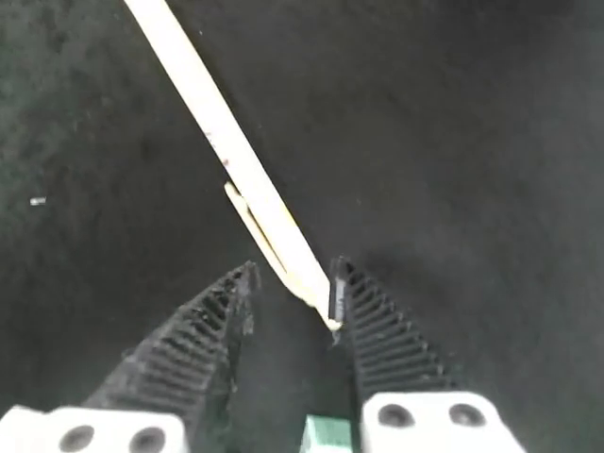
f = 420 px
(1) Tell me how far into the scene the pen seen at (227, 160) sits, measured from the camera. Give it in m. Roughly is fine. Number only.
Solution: 0.16
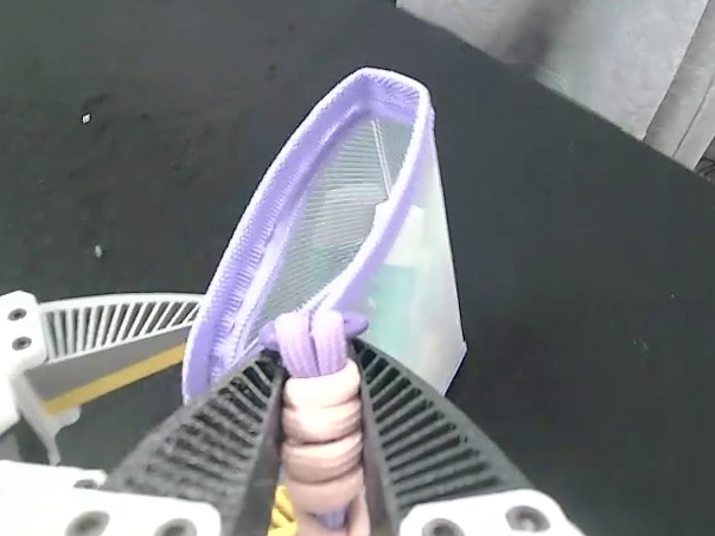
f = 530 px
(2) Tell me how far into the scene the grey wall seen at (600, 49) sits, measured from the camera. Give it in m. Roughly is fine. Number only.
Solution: 0.48
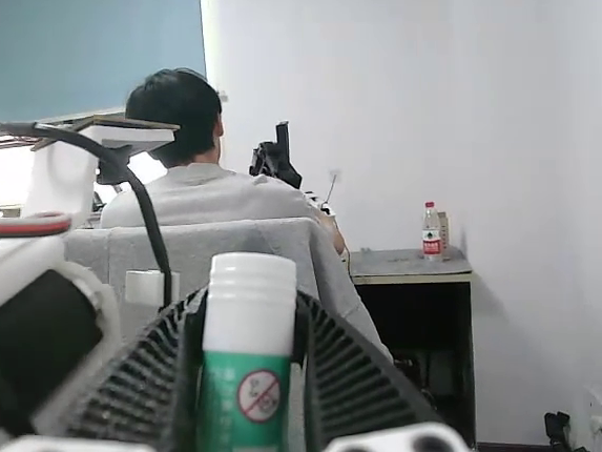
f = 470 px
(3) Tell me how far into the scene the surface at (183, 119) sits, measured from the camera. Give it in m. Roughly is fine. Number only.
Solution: 0.79
